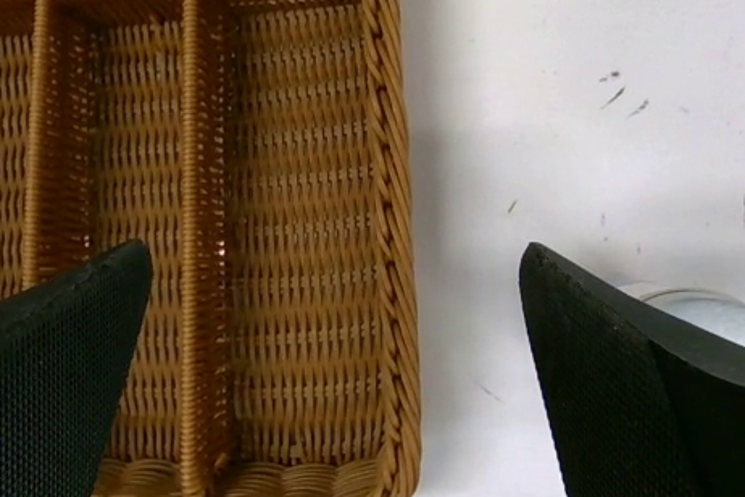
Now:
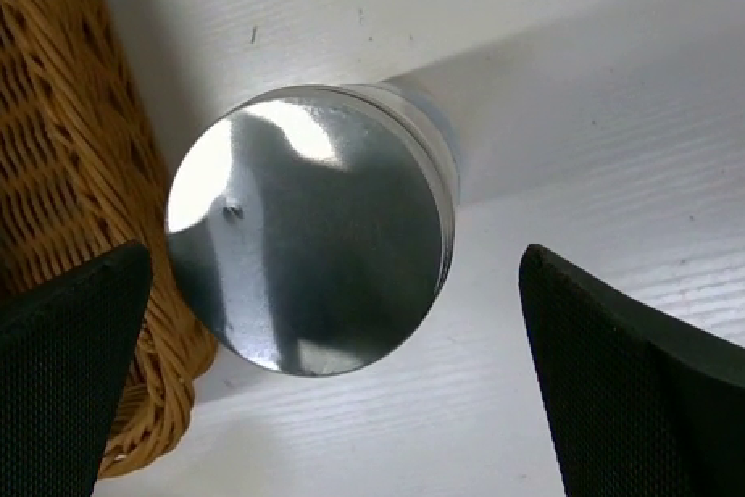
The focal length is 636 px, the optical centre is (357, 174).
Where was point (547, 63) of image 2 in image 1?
[742, 301]
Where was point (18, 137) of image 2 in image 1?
[293, 224]
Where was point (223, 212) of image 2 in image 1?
hidden
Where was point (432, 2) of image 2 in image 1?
[663, 227]
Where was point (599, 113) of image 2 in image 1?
out of view
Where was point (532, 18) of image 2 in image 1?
[738, 263]
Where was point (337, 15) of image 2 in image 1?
[585, 213]
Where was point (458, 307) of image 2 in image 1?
hidden
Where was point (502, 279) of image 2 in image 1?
hidden
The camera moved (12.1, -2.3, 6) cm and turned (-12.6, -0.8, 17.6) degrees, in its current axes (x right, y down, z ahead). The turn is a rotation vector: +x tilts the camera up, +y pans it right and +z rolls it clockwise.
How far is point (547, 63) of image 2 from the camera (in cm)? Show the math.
In image 1: (742, 301)
Lens distortion: small
Without the rotation = (742, 301) rotated by (12.6, 0.8, -17.6) degrees = (754, 38)
Shift in x = 754 - 547 = 207 px
Pixels from centre = 754 - 357 = 397 px
Depth = (focal length * move right - pixels from centre * move ahead) / shift = (636 * 12.1 - 397 * 6) / 207 = (7695.6 - 2382) / 207 = 5313.6 / 207 = 25.7 cm
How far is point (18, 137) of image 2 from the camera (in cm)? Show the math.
In image 1: (293, 224)
Lens distortion: small
Without the rotation = (293, 224) rotated by (12.6, 0.8, -17.6) degrees = (298, 101)
Shift in x = 298 - 18 = 280 px
Pixels from centre = 298 - 357 = -59 px
Depth = (focal length * move right - pixels from centre * move ahead) / shift = (636 * 12.1 - (-59) * 6) / 280 = (7695.6 - (-354)) / 280 = 8049.6 / 280 = 28.7 cm
